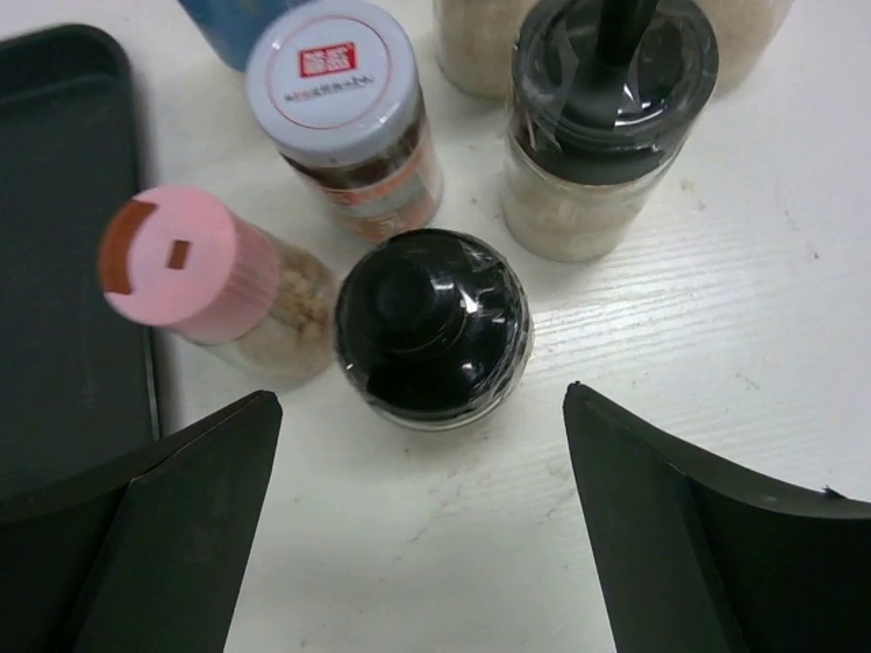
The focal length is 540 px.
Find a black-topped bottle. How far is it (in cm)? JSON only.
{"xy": [433, 323], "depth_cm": 12.1}
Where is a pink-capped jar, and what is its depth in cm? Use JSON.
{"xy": [192, 271], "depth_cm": 16.4}
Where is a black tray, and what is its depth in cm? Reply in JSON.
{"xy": [76, 370], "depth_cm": 27.8}
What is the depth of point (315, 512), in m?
0.252
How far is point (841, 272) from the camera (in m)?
0.247
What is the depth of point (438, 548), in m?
0.243
